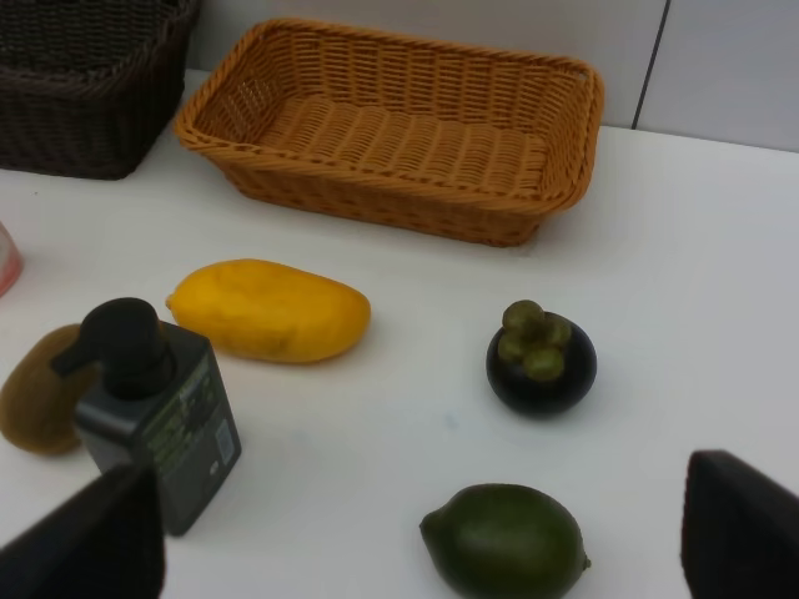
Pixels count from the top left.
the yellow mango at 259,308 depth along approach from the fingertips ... 0.321 m.
